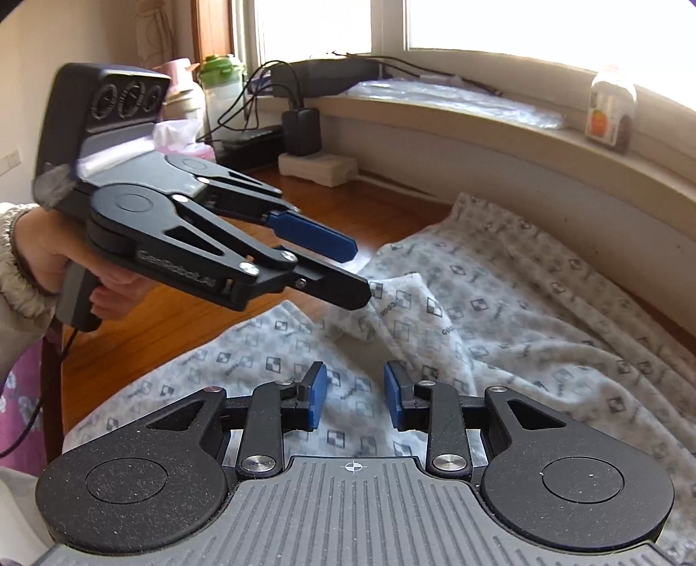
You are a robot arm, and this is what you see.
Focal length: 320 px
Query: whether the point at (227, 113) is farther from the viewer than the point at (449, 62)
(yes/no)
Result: yes
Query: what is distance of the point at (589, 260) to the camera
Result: About 25.1cm.
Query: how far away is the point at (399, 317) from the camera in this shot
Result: 16.8cm or so.
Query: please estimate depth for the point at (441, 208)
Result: 34.3cm.
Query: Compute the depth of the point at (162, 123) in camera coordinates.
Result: It's about 36.8cm away.
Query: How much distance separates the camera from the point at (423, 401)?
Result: 9.6cm or so.
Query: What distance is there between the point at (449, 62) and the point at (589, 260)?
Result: About 32.3cm apart.
